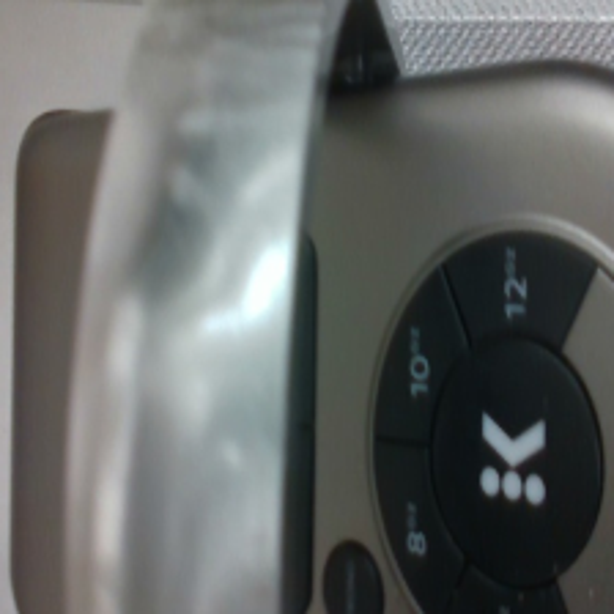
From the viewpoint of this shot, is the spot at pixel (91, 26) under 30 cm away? No.
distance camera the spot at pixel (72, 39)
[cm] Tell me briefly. Maybe 46 cm.
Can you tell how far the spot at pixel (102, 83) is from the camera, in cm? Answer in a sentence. I'd estimate 46 cm.
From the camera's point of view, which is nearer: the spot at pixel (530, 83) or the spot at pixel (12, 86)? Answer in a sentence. The spot at pixel (530, 83) is closer to the camera.
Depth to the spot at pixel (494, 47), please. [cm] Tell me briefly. About 49 cm.
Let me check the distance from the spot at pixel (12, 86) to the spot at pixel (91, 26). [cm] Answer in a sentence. I'd say 6 cm.
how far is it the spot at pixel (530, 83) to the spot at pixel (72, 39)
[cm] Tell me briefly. Somewhere around 42 cm.
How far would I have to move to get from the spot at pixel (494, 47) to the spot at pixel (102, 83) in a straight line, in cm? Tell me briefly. approx 28 cm
